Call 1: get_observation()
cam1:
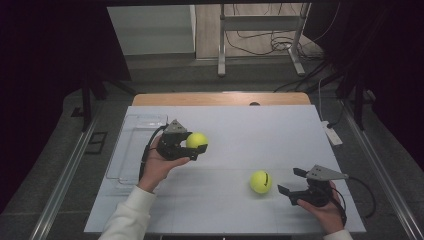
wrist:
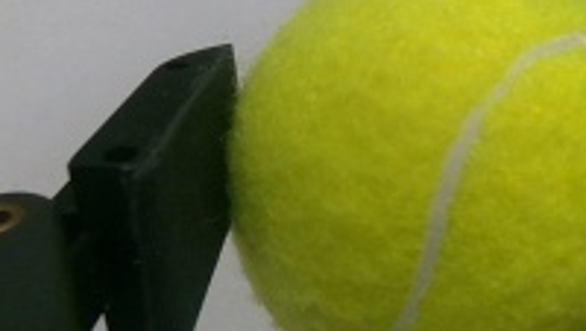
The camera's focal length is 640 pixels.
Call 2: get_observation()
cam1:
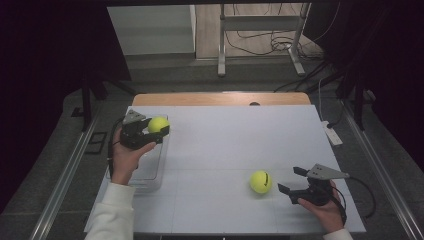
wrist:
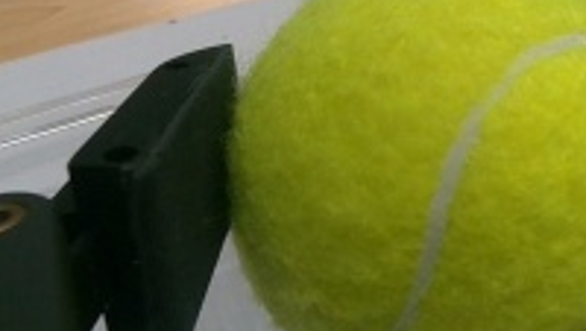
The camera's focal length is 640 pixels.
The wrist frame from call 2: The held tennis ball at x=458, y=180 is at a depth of 0.07 m.
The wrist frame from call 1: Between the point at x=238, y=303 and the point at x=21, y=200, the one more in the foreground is the point at x=21, y=200.
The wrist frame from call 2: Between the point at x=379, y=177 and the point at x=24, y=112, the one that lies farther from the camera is the point at x=24, y=112.
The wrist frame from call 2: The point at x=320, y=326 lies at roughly 0.09 m from the camera.
